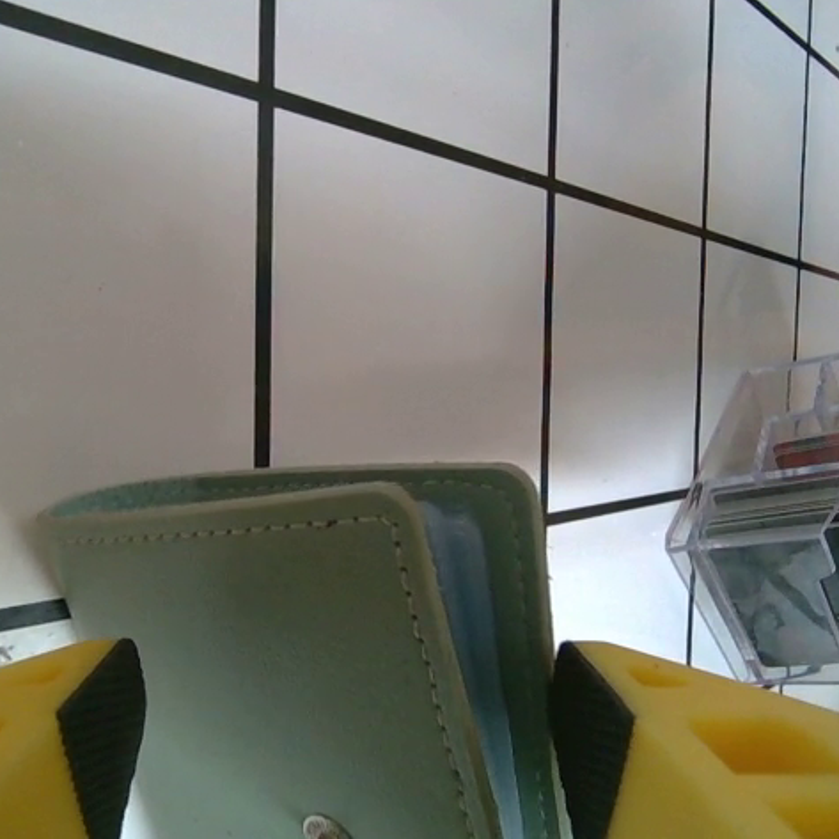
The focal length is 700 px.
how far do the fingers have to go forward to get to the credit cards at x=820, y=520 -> 12.6 centimetres
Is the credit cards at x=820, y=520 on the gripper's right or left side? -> Right
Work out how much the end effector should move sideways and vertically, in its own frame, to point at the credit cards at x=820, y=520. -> Right by 16.1 centimetres and down by 6.2 centimetres
